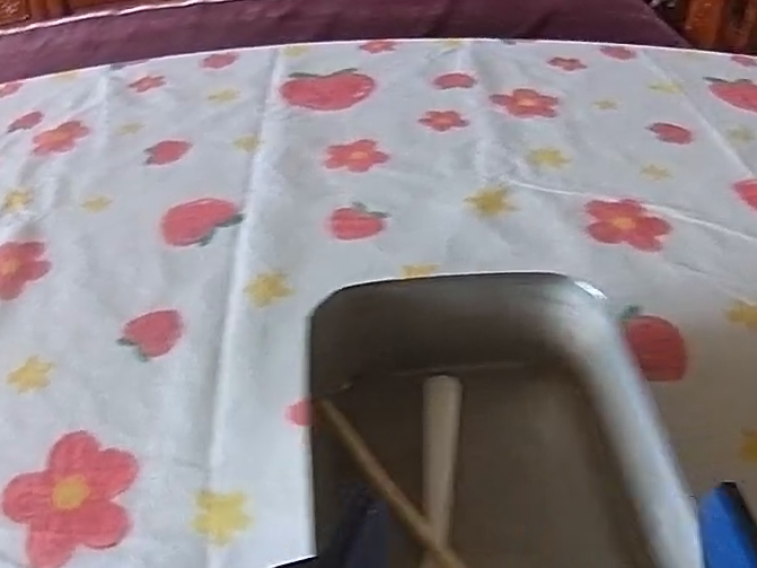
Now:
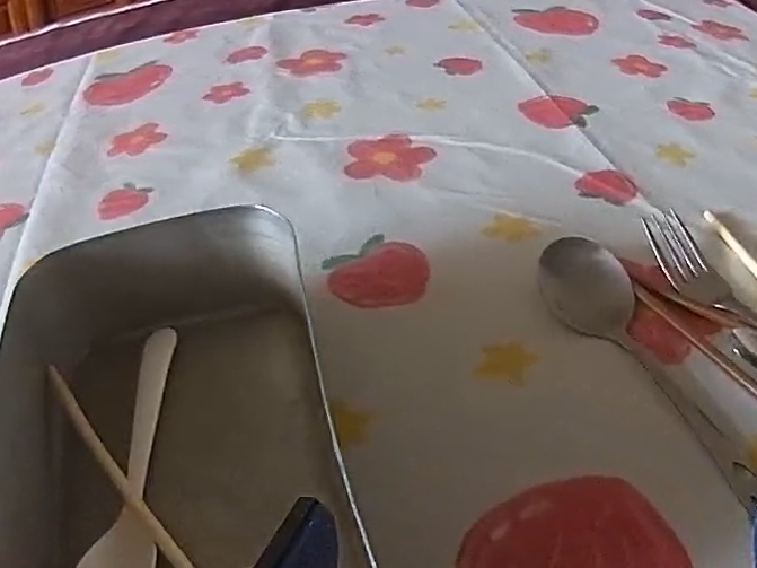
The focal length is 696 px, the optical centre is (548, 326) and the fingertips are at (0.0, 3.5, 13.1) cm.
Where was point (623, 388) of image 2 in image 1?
out of view
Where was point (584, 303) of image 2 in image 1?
out of view
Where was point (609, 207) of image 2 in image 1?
out of view
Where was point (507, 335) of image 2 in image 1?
out of view
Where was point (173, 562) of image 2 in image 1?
out of view
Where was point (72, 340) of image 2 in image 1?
[338, 372]
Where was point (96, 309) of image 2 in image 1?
[371, 347]
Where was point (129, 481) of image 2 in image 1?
[431, 530]
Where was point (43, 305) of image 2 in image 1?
[329, 340]
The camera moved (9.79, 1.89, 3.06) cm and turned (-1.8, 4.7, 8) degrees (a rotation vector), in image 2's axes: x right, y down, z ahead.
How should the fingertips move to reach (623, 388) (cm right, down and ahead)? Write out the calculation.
In image 1: out of view, so can't triangulate
Depth by eye ≈ 28.1 cm
Right of the camera = (x - centre x) * depth / focal length = (623 - 548) * 28.1 / 696 = 3.0 cm
Down from the camera = (y - centre y) * depth / focal length = (388 - 326) * 28.1 / 696 = 2.5 cm
Offset = (right, down, depth) - fingertips = (3.0, 2.5, 28.1) - (0.0, 3.5, 13.1) = (3.0, -1.0, 15.0) cm
Between the fingers? no
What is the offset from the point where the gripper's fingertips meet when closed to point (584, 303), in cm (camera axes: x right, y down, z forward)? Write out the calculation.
In image 1: out of view, so can't triangulate
Depth by eye ≈ 31.3 cm
Right of the camera = (x - centre x) * depth / focal length = (584 - 548) * 31.3 / 696 = 1.6 cm
Down from the camera = (y - centre y) * depth / focal length = (303 - 326) * 31.3 / 696 = -1.0 cm
Offset = (right, down, depth) - fingertips = (1.6, -1.0, 31.3) - (0.0, 3.5, 13.1) = (1.6, -4.5, 18.2) cm
Between the fingers? no
